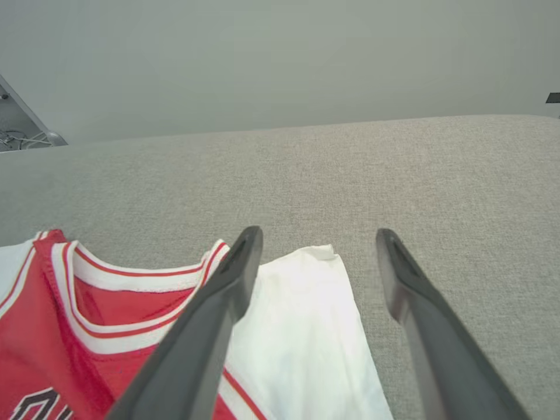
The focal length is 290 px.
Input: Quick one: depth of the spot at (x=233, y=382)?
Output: About 0.179 m.
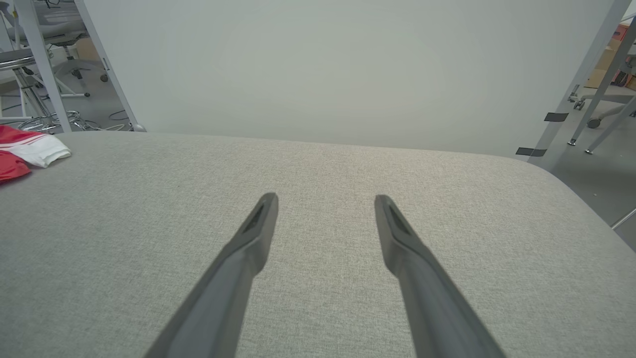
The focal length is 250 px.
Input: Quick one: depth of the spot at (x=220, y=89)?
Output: About 0.674 m.
